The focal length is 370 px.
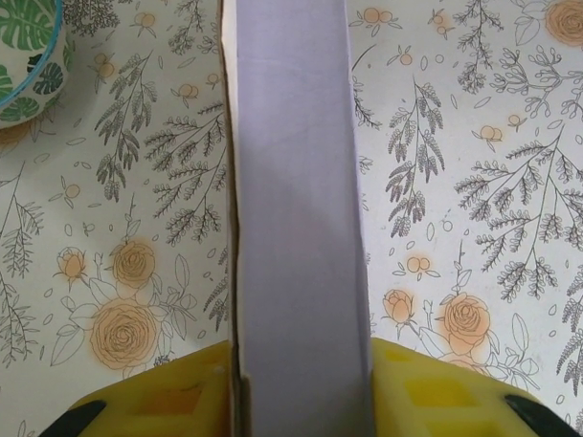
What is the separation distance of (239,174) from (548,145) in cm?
23.7

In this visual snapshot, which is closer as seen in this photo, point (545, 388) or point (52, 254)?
point (545, 388)

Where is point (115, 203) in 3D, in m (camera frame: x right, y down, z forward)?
(-0.112, -0.010, 0.239)

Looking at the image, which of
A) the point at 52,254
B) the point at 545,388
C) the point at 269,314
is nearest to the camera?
the point at 269,314

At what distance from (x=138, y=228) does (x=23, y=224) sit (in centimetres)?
7.6

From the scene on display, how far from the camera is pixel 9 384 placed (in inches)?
8.46

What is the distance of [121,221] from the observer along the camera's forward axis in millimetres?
236

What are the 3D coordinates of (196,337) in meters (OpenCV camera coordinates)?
(-0.055, 0.069, 0.216)

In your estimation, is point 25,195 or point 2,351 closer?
point 2,351

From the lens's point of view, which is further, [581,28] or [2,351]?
[581,28]

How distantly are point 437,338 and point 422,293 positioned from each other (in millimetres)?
27

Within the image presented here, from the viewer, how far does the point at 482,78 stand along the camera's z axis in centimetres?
24.8

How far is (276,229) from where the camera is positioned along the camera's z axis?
0.08 meters

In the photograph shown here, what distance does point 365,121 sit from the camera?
24.4 cm

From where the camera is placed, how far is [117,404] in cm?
6.4

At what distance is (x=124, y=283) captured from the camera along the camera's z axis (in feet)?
0.74

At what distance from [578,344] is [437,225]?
0.10 meters

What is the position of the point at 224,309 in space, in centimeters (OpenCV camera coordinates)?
(-3.9, 5.4, 22.0)

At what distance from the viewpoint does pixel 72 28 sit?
0.896 feet

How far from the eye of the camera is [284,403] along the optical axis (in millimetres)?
68

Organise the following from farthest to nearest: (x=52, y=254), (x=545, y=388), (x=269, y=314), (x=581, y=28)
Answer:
(x=581, y=28)
(x=52, y=254)
(x=545, y=388)
(x=269, y=314)

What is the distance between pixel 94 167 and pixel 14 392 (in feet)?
0.46
